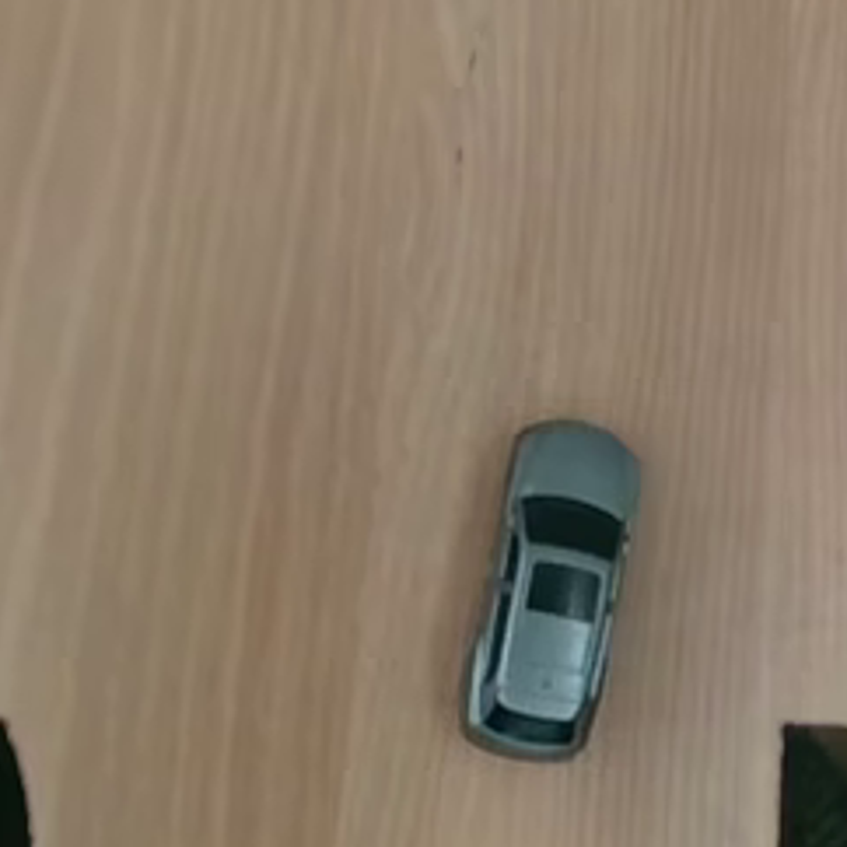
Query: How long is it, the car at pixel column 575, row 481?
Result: Maybe 6.8 cm.
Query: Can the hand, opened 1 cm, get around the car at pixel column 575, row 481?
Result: No
